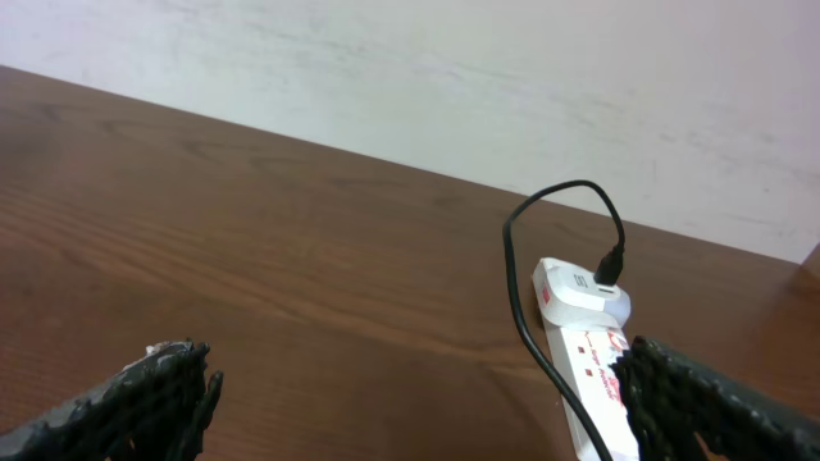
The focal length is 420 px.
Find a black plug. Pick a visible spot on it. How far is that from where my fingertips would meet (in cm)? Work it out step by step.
Where the fingertips would meet: pixel (405, 381), depth ~ 9.5 cm
Black plug: pixel (610, 266), depth ~ 33.3 cm
Ahead = object depth - fingertip depth = 33.3 - 9.5 = 23.8 cm
Right of the fingertips ~ 16.4 cm
Down from the fingertips ~ -0.4 cm
Straight-line distance = sqrt(ahead**2 + right**2 + down**2) = sqrt(23.8**2 + 16.4**2 + (-0.4)**2) = 28.9 cm
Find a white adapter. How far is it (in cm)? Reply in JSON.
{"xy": [584, 306], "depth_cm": 32.5}
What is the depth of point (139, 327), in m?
0.282
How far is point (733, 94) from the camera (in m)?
0.529
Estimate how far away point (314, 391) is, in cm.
26.7
